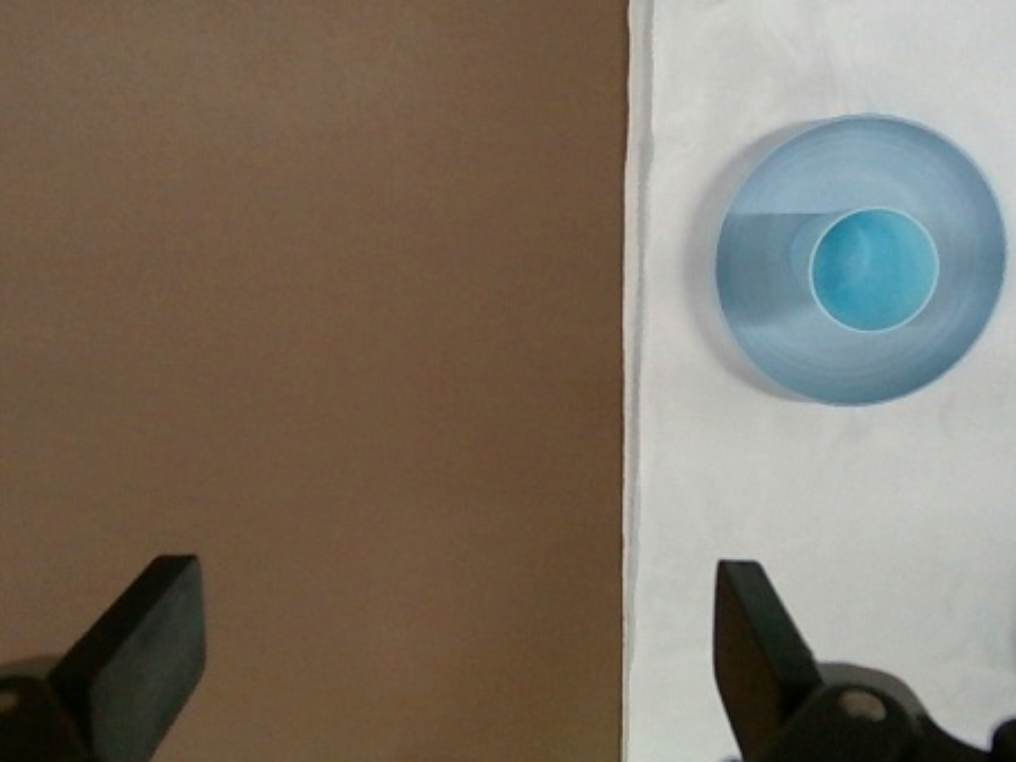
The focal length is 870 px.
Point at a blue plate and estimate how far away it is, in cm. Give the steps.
Pixel: (857, 160)
Edge pixels: (755, 364), (964, 156)
Size in the image = sqrt((964 - 755)**2 + (364 - 156)**2) = 295 px
Actual size ~ 19.8 cm
Depth = focal length * actual size / size in the image = 870 * 19.8 / 295 = 58.4 cm
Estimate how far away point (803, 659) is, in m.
0.117
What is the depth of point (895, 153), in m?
0.588
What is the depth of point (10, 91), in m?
0.598
